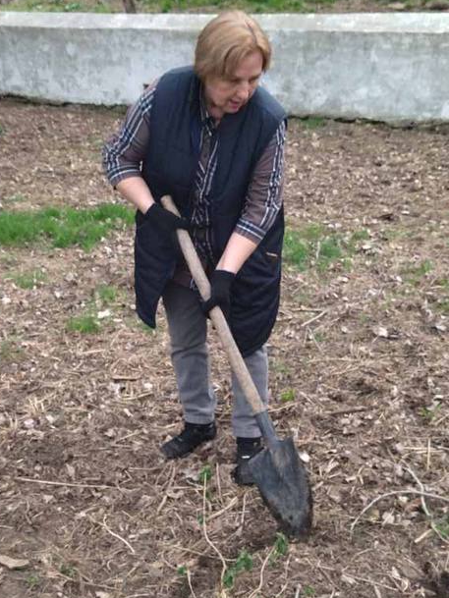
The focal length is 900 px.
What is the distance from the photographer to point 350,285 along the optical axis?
562 cm

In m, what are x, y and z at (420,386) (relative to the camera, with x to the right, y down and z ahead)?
(0.95, 0.43, 4.36)

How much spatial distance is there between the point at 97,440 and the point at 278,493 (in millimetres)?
1131

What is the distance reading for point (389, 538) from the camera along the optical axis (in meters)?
3.31

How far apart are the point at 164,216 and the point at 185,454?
3.95ft

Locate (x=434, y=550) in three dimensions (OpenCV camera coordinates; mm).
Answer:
(768, 920, 3240)

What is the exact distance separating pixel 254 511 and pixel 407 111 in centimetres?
585

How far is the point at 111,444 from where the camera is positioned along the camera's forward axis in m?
4.08

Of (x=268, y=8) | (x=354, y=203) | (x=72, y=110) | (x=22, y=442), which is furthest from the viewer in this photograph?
(x=268, y=8)

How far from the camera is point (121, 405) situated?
442 centimetres

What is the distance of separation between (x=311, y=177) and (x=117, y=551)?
4.91 m

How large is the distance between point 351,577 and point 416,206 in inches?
171

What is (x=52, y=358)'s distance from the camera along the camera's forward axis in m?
4.94

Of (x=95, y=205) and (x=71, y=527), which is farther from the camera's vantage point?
(x=95, y=205)

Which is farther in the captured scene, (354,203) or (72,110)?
(72,110)

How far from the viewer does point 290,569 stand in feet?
10.4

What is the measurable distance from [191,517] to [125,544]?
29 cm

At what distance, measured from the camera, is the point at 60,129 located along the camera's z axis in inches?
377

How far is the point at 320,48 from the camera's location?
342 inches

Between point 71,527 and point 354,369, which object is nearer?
point 71,527

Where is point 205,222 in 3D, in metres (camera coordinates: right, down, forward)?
(-0.07, -0.28, 3.34)

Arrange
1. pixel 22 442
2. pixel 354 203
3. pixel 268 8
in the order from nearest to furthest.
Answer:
pixel 22 442, pixel 354 203, pixel 268 8

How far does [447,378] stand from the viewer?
14.5 ft
